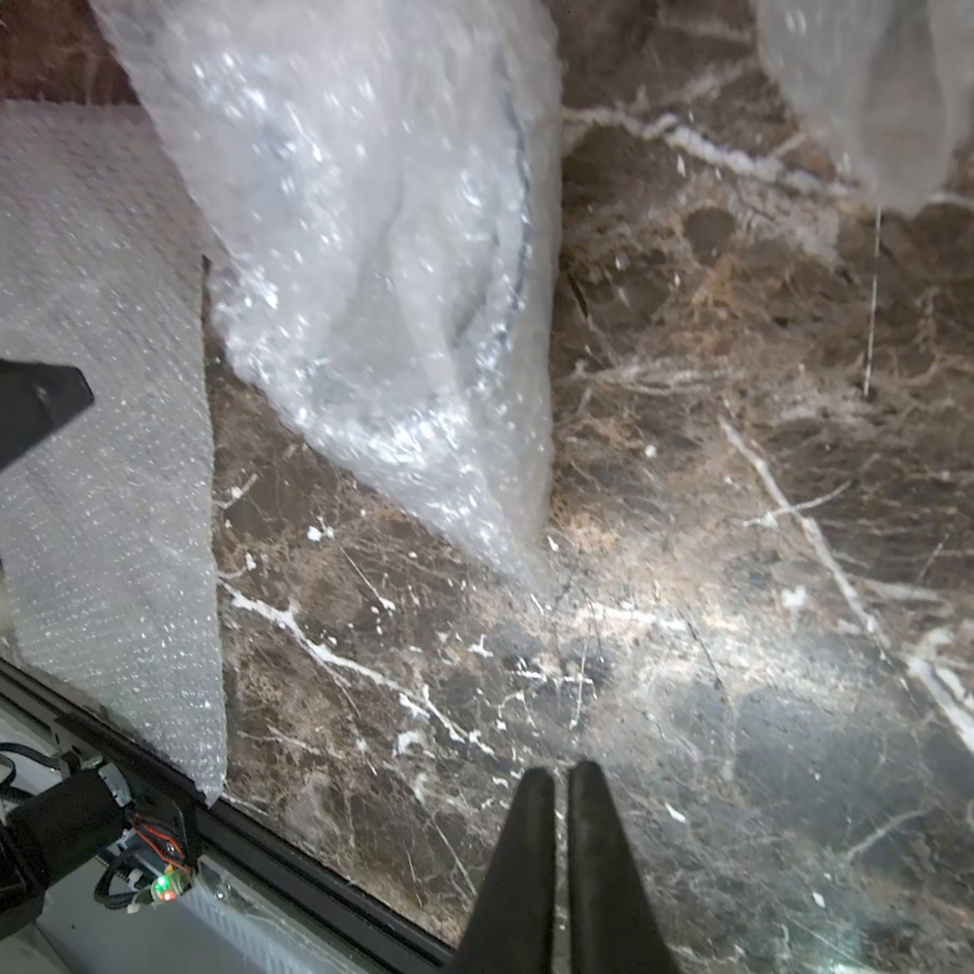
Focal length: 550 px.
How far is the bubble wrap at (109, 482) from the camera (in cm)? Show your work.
True size: about 41.5 cm
Edge pixels: (58, 106), (145, 741)
Size in the image = sqrt((145 - 58)^2 + (741 - 106)^2) = 641 px
Distance from the camera = focal length * true size / size in the image = 550 * 41.5 / 641 = 35.6 cm
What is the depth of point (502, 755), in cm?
26.4
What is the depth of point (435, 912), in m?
0.314
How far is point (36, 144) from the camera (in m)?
0.336
